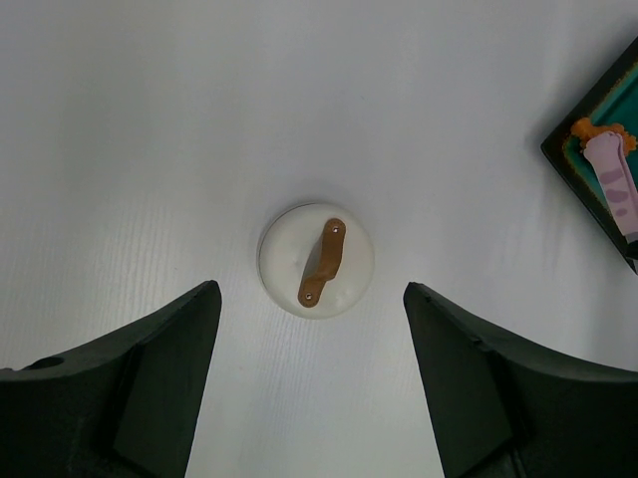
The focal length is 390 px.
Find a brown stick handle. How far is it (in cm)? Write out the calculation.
Position in the image: (333, 234)
Opposite edges: (307, 306), (341, 221)
Apparent size = √((341 - 307)² + (306 - 221)²) = 92 px
Real size ≈ 8.1 cm
Depth = focal length × real size / apparent size = 390 × 8.1 / 92 = 34.3 cm
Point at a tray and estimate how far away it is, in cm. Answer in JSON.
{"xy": [610, 102], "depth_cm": 42.3}
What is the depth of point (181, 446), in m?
0.107
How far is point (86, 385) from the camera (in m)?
0.063
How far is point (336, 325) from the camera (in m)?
0.379
